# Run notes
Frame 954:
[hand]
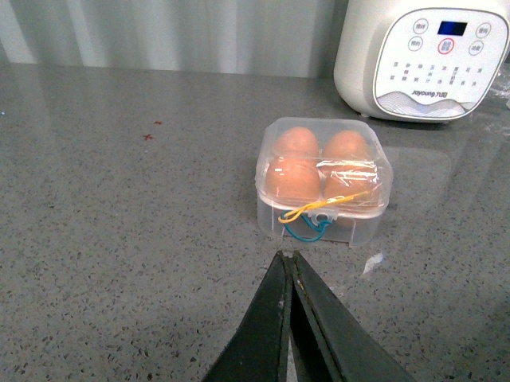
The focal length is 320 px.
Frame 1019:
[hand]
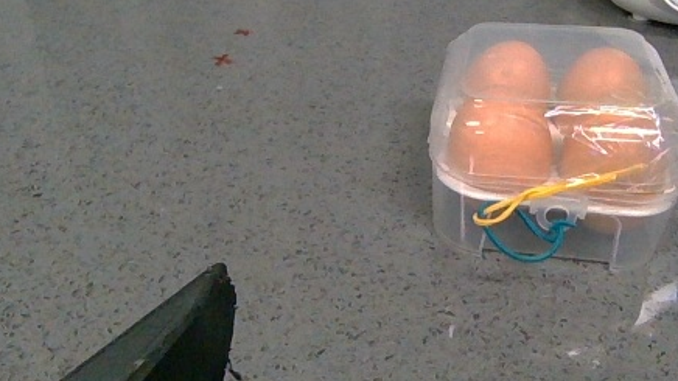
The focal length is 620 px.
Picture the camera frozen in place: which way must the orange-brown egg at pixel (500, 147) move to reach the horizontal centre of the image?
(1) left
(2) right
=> (1)
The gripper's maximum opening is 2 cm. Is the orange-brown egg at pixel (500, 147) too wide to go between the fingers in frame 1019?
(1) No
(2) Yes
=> (2)
